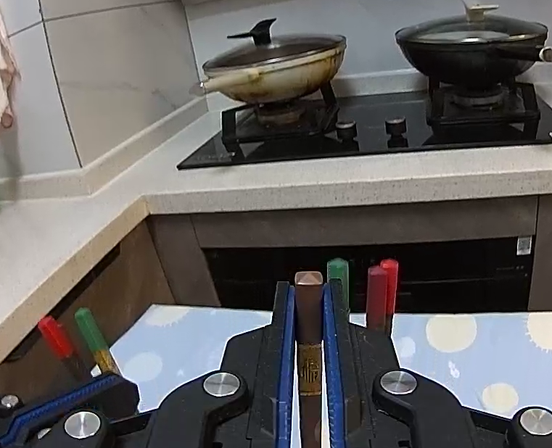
Query: Point 42,248 and point 247,364: which is further from the camera? Answer in JSON.
Result: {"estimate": "point 42,248"}
Query: Point 133,239 and point 234,380: which is further from the camera? Answer in JSON.
Result: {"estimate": "point 133,239"}
Query: Point 170,187 and point 206,394: which is further from the camera? Answer in JSON.
Result: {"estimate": "point 170,187"}
Query: what is distance of point 464,101 to the camera
Answer in mm. Answer in JSON.
Result: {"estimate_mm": 825}
